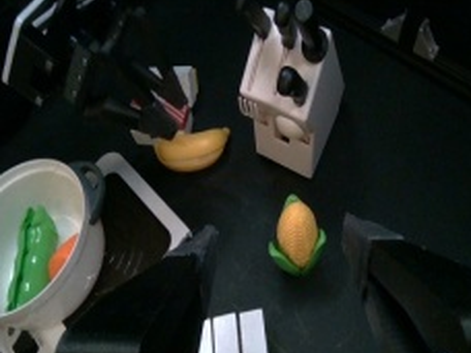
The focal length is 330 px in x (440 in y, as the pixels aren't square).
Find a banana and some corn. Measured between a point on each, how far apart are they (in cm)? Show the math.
Banana: pixel (191, 147), depth ≈ 38.9 cm
Corn: pixel (298, 238), depth ≈ 29.6 cm
Difference across the image ≈ 14.0 cm
Depth difference = 38.9 - 29.6 = 9.3 cm
Total distance = √(difference across the image² + depth difference²) = √(14.0² + 9.3²) = 16.8 cm
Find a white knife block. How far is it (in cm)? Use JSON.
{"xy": [263, 77], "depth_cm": 30.9}
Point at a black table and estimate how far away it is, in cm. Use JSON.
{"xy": [443, 184], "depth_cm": 37.3}
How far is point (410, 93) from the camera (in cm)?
43.4
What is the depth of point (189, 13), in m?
0.55
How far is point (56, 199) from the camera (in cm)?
35.5
